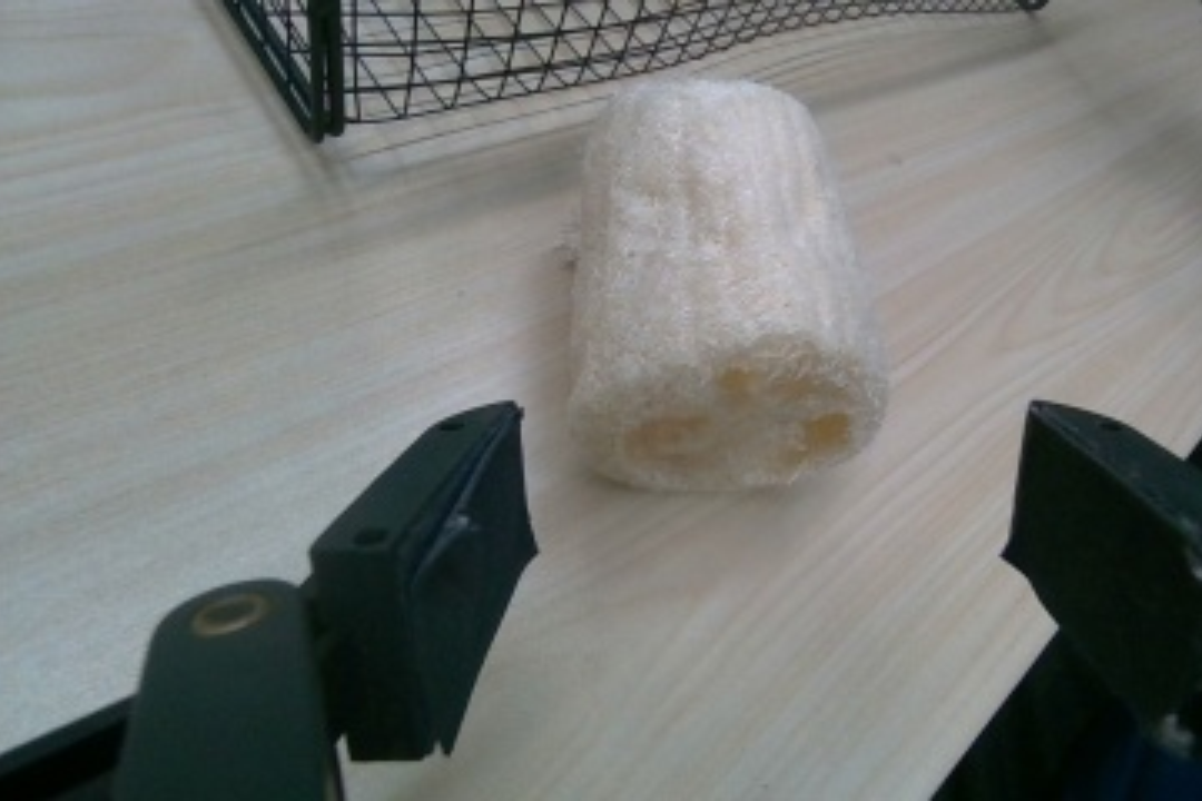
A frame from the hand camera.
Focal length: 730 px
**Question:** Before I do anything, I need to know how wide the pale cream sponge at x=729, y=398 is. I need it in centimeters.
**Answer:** Measured across, the pale cream sponge at x=729, y=398 comes to 5.8cm.

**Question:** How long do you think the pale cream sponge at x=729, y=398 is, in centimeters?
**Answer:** The object referred to as the pale cream sponge at x=729, y=398 is roughly 9.0cm long.

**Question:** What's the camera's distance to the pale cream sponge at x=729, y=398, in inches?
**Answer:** The pale cream sponge at x=729, y=398 lies at roughly 5.3in from the camera.

